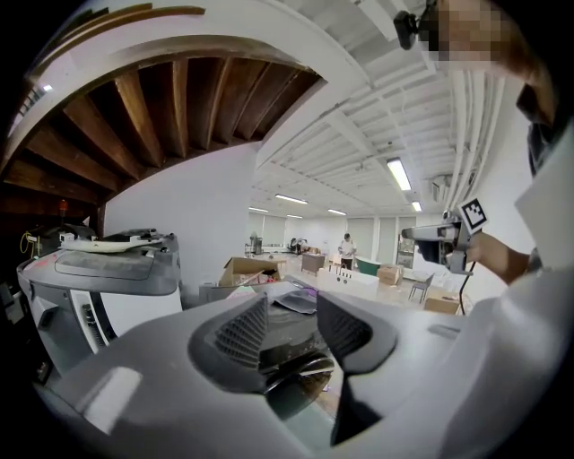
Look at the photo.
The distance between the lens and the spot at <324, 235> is 250 in.
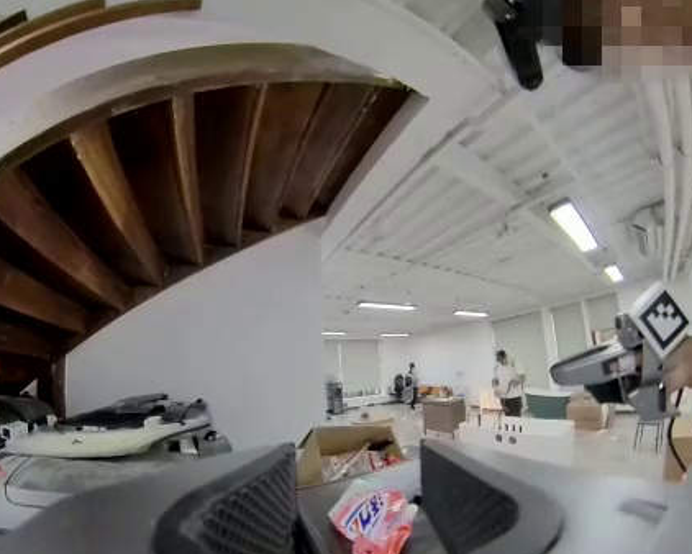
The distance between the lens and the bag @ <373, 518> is 14 in.
